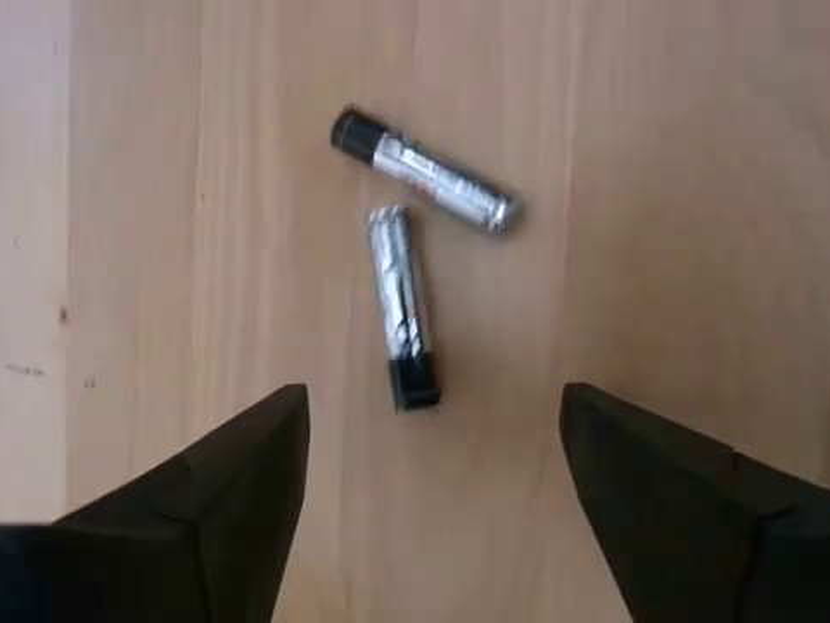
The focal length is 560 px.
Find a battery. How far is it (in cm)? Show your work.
Location: (459, 189)
Edge pixels: (336, 123), (515, 221)
Apparent size = √((515 - 336)² + (221 - 123)²) = 204 px
True size ≈ 4.4 cm
Depth = focal length × true size / apparent size = 560 × 4.4 / 204 = 12.1 cm
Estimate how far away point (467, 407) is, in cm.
12.2
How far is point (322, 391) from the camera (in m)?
0.14
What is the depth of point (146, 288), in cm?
15.3
